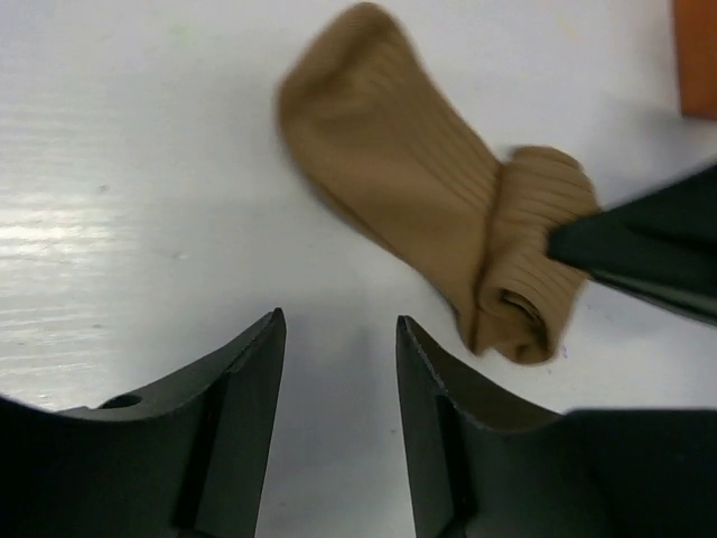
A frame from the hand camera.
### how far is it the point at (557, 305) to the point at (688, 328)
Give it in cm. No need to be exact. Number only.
18

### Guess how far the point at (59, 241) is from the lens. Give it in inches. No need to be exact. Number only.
6

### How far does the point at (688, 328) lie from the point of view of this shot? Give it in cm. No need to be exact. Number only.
31

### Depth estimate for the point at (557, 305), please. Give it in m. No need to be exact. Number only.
0.20

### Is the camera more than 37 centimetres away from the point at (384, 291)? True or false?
false

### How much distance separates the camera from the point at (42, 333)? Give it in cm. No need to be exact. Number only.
14

